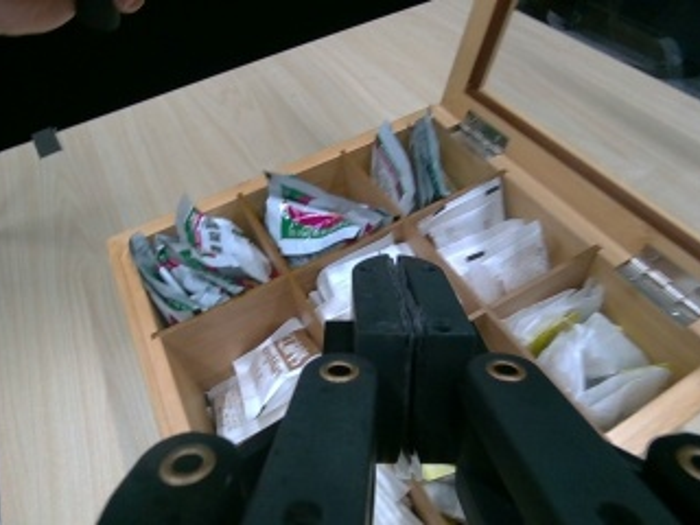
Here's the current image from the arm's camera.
the spot at pixel (189,342) depth ... 237 mm
viewer distance to the spot at pixel (145,432) ... 273 mm
the spot at pixel (29,469) / the spot at pixel (145,432) distance ... 65 mm
the spot at pixel (246,257)–the spot at pixel (147,355) distance ... 71 mm
lens-to-spot at pixel (147,355) distance ... 219 mm
